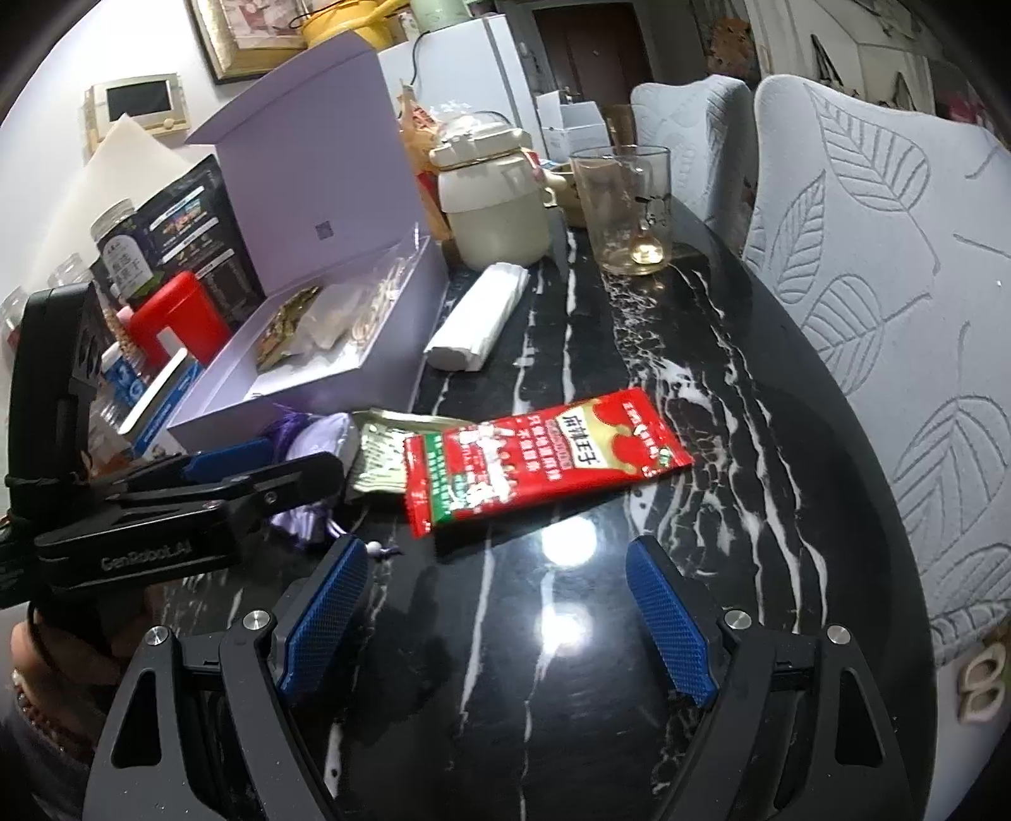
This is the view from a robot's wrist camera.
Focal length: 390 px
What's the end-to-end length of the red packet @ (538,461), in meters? Around 0.133 meters
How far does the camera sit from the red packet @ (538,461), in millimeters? Around 178 millimeters
